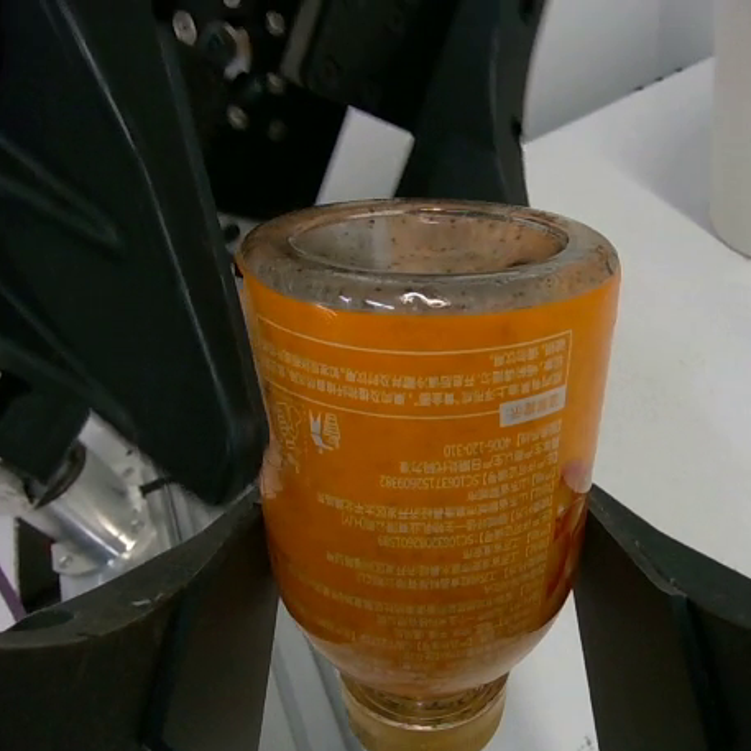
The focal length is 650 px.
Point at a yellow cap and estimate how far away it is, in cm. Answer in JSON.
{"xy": [418, 735], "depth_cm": 14.8}
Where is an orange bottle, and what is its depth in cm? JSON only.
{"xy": [433, 336], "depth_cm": 9.1}
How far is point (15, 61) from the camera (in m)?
0.095
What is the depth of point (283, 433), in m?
0.101
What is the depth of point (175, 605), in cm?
8.4
